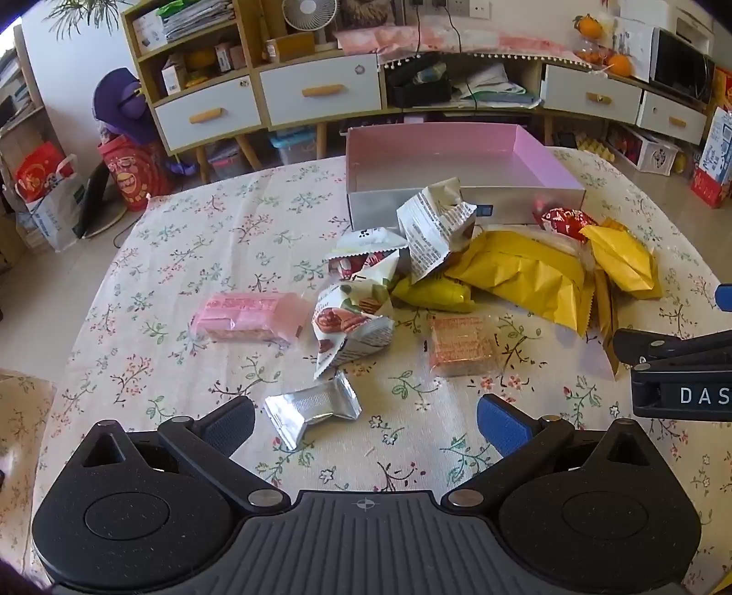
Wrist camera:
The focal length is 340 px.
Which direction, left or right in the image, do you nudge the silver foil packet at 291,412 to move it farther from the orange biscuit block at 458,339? left
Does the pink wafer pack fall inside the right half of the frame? no
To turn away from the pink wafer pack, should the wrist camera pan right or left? right
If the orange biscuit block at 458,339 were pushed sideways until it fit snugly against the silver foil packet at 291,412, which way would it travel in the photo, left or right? left
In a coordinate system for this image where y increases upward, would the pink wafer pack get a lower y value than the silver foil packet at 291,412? no
